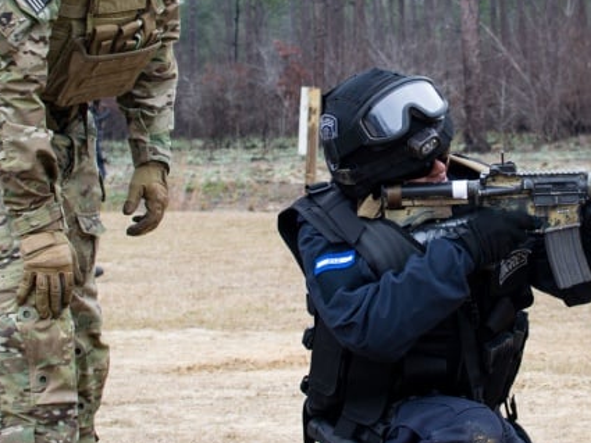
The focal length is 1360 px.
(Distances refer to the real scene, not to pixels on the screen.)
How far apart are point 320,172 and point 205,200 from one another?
197cm

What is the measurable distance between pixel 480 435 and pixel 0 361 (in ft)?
4.84

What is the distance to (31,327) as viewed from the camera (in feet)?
13.8

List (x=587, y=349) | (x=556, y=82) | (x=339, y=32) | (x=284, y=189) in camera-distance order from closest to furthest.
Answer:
(x=587, y=349) < (x=284, y=189) < (x=556, y=82) < (x=339, y=32)

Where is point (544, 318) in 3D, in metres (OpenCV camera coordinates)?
(1.82, 0.72, 9.91)

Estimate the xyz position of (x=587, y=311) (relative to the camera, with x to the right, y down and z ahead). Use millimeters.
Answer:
(2197, 686, 10151)

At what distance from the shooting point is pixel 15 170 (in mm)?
4110

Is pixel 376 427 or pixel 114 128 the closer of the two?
pixel 376 427

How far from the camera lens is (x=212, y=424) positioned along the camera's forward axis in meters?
6.68

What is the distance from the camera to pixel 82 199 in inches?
181

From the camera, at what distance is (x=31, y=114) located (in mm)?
4156

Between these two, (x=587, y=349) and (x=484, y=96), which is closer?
(x=587, y=349)

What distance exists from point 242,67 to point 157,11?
27.3 metres

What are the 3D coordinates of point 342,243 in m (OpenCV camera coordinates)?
(0.14, 0.06, 3.95)

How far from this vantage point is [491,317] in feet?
13.3

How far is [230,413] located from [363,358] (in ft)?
9.93

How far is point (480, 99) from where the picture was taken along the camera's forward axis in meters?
25.2

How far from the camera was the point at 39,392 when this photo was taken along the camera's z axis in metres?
4.26

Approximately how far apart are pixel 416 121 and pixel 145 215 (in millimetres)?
1259

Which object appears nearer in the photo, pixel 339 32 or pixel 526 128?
pixel 526 128

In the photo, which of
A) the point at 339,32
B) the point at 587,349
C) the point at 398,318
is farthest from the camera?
the point at 339,32

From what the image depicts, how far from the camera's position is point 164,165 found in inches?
192

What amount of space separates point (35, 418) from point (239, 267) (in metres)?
8.69
